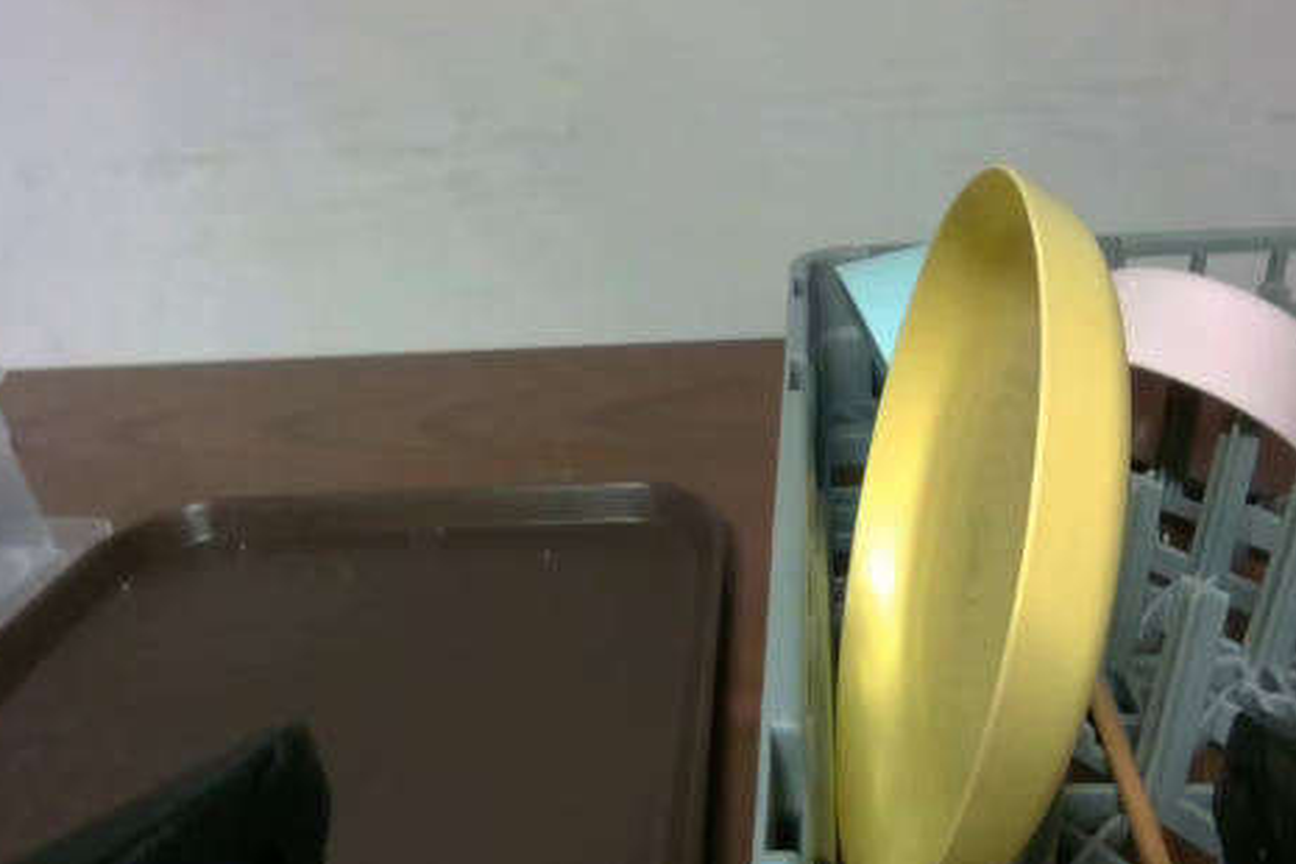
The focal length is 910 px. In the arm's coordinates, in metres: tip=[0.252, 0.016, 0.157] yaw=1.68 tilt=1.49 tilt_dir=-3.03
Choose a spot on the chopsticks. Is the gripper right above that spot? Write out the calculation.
Chopsticks: pixel (1138, 804)
Spot straight below the gripper: below the image
Offset right in the image ~ 0.098 m
Offset up in the image ~ 0.111 m
Image right, in the arm's axes = (cos(yaw), sin(yaw)) = (cos(1.68), sin(1.68)) = (-0.109, 0.994)
Image up, in the arm's axes = (-sin(yaw), cos(yaw)) = (-0.994, -0.109)
Move = offset right * image right + offset up * image up = 0.098 * (-0.109, 0.994) + 0.111 * (-0.994, -0.109) = (-0.121, 0.085) m
Target = tip + move = (0.252, 0.016) + (-0.121, 0.085) = (0.131, 0.101) m
Distance to move = sqrt((-0.121)**2 + 0.085**2) = 0.148 m
Lined up (within 0.02 m)? 0.148 >= 0.02, so no
